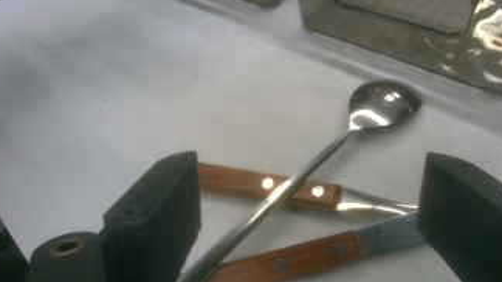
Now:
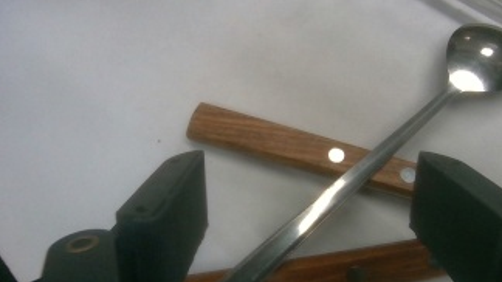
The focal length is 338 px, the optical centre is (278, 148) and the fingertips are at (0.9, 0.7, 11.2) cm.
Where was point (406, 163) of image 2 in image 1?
[316, 183]
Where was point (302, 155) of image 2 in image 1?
[244, 186]
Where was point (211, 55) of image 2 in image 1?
[189, 127]
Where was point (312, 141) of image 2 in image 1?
[252, 176]
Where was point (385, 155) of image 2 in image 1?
[301, 179]
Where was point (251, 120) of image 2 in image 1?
[211, 166]
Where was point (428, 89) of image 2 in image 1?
[341, 130]
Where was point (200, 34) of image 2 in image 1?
[182, 114]
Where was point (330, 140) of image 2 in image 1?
[265, 174]
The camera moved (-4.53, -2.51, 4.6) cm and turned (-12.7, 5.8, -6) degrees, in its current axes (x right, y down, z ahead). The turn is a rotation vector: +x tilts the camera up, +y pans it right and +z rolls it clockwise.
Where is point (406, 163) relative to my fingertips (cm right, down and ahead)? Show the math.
Same point in image 1: (316, 183)
Lens distortion: small
Without the rotation = (316, 183) rotated by (12.7, -5.8, 6) degrees = (282, 110)
Parallax in x = 282 − 406 = -124 px
Pixels from centre = 282 − 278 = 4 px
Depth = (focal length × move right − pixels from centre × move ahead) ÷ parallax = (338 × (-4.53) − 4 × 4.6) ÷ (-124) = (-1531.14 − 18.4) ÷ (-124) = -1549.54 ÷ (-124) = 12.5 cm
Right of the camera = (x − centre x) × depth ÷ focal length = (406 − 278) × 12.5 ÷ 338 = 4.7 cm
Down from the camera = (y − centre y) × depth ÷ focal length = (163 − 148) × 12.5 ÷ 338 = 0.6 cm
Offset = (right, down, depth) − fingertips = (4.7, 0.6, 12.5) − (0.9, 0.7, 11.2) = (3.8, -0.1, 1.3) cm
Would the fingertips close on that exact spot? maybe
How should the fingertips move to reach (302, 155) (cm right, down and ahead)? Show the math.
Same point in image 1: (244, 186)
Lens distortion: small
Without the rotation = (244, 186) rotated by (12.7, -5.8, 6) degrees = (209, 105)
Parallax in x = 209 − 302 = -93 px
Pixels from centre = 209 − 278 = -69 px
Depth = (focal length × move right − pixels from centre × move ahead) ÷ parallax = (338 × (-4.53) − (-69) × 4.6) ÷ (-93) = (-1531.14 − (-317.4)) ÷ (-93) = -1213.74 ÷ (-93) = 13.1 cm
Right of the camera = (x − centre x) × depth ÷ focal length = (302 − 278) × 13.1 ÷ 338 = 0.9 cm
Down from the camera = (y − centre y) × depth ÷ focal length = (155 − 148) × 13.1 ÷ 338 = 0.3 cm
Offset = (right, down, depth) − fingertips = (0.9, 0.3, 13.1) − (0.9, 0.7, 11.2) = (0.0, -0.4, 1.9) cm
Would the fingertips close on that exact spot? no
